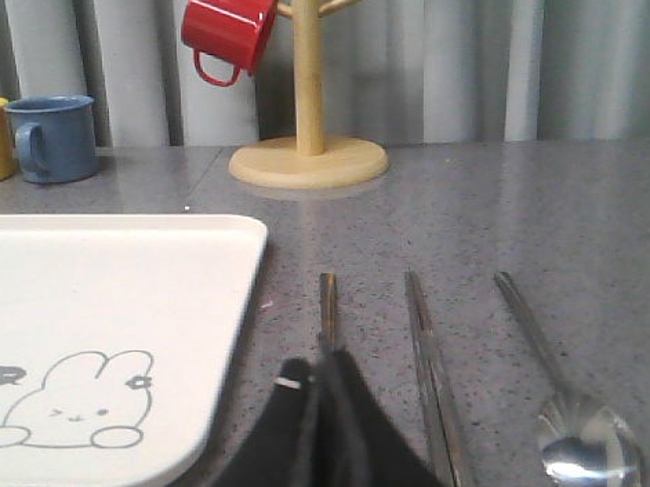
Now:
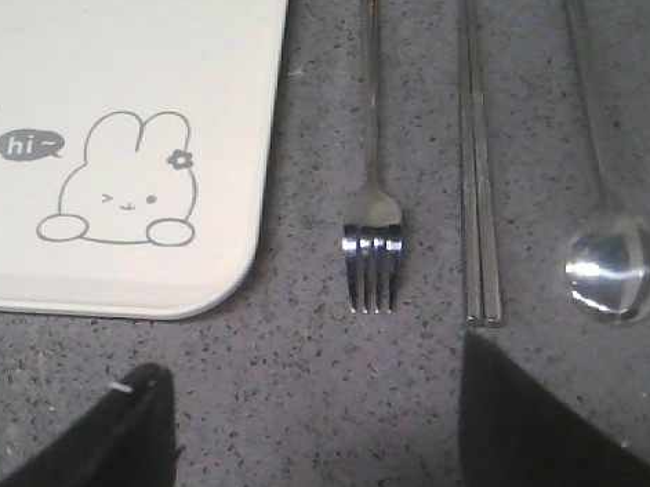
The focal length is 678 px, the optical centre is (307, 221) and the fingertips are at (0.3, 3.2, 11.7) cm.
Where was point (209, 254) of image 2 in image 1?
[154, 452]
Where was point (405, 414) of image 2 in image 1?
out of view
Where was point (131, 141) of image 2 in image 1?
[93, 371]
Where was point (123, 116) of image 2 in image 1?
[89, 354]
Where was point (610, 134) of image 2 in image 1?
[560, 360]
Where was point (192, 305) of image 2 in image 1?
out of view
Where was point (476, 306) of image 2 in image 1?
[448, 485]
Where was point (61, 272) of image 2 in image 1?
out of view
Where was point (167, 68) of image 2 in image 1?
[139, 323]
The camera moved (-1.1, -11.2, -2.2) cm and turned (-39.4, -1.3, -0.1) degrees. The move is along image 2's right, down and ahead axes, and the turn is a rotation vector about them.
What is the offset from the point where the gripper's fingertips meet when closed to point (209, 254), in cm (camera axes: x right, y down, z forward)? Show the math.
In image 1: (154, 452)
Lens distortion: small
Without the rotation = (154, 452) rotated by (39.4, 1.3, 0.1) degrees = (169, -34)
Disparity in y = -34 - 254 = -288 px
Pixels from centre = -34 - 221 = -255 px
Depth = (focal length * move down - pixels from centre * move ahead) / disparity = (678 * (-11.2) - (-255) * (-2.2)) / (-288) = (-7593.6 - 561) / (-288) = -8154.6 / (-288) = 28.3 cm
Right of the camera = (x - centre x) * depth / focal length = (209 - 307) * 28.3 / 678 = -4.1 cm
Down from the camera = (y - centre y) * depth / focal length = (254 - 221) * 28.3 / 678 = 1.4 cm
From the fingertips = (right, down, depth) - fingertips = (-4.1, 1.4, 28.3) - (0.3, 3.2, 11.7) = (-4.4, -1.8, 16.6) cm
Between the fingers? no
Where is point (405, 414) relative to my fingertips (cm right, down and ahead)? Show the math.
In image 1: out of view, so can't triangulate
Depth by eye ~ 24.9 cm
Right of the camera = (x - centre x) * depth / focal length = (405 - 307) * 24.9 / 678 = 3.6 cm
Down from the camera = (y - centre y) * depth / focal length = (414 - 221) * 24.9 / 678 = 7.1 cm
From the fingertips = (right, down, depth) - fingertips = (3.6, 7.1, 24.9) - (0.3, 3.2, 11.7) = (3.3, 3.9, 13.2) cm
Between the fingers? no
